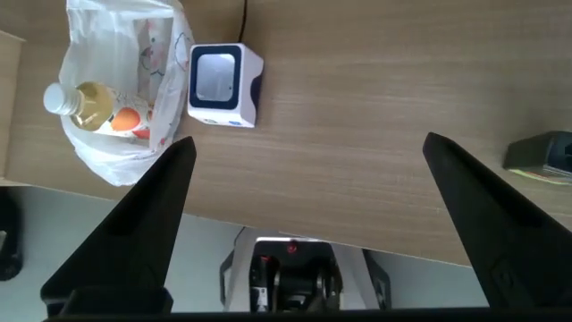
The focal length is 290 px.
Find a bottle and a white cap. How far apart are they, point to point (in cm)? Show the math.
Bottle: pixel (108, 112), depth ~ 40.8 cm
White cap: pixel (63, 97), depth ~ 36.7 cm
Difference in the image plane ~ 3.6 cm
Depth difference = 40.8 - 36.7 = 4.1 cm
Total distance = sqrt(difference in the image plane**2 + depth difference**2) = sqrt(3.6**2 + 4.1**2) = 5.5 cm
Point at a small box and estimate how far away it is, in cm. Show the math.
Location: (227, 67)
Edges: (223, 124), (227, 44)
Apparent size = sqrt((227 - 223)**2 + (124 - 44)**2) = 80 px
Actual size ~ 11.4 cm
Depth = focal length * actual size / apparent size = 290 * 11.4 / 80 = 41.3 cm
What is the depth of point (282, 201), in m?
0.42
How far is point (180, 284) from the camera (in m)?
1.30
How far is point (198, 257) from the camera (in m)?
1.27
